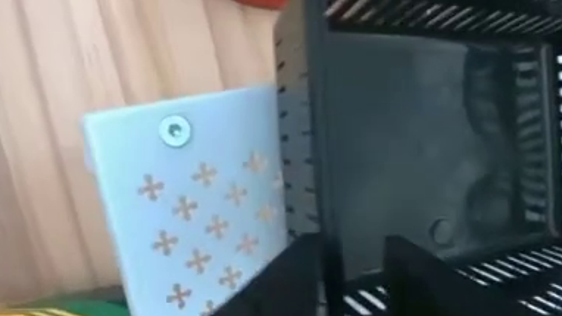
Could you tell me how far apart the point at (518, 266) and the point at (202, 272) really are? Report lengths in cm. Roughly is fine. 11 centimeters
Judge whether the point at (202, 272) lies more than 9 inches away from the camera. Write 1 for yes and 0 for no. 0
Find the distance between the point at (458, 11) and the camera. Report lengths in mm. 150 millimeters
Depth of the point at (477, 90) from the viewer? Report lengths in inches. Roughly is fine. 7 inches
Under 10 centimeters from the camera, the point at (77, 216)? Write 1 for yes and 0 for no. 0
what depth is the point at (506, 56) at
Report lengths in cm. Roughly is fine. 18 centimeters
